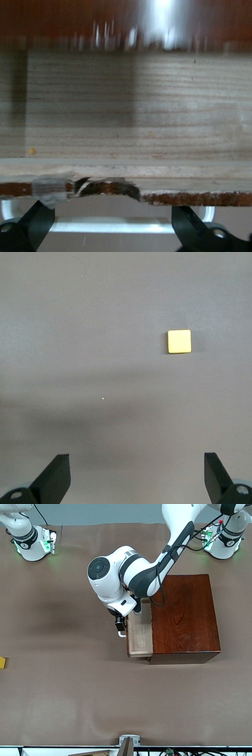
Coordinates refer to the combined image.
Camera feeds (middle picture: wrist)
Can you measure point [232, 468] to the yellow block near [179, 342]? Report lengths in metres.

0.36

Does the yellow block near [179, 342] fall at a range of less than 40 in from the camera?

yes

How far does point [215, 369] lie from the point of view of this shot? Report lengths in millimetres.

535

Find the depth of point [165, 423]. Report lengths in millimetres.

576

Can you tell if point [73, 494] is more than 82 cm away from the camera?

no

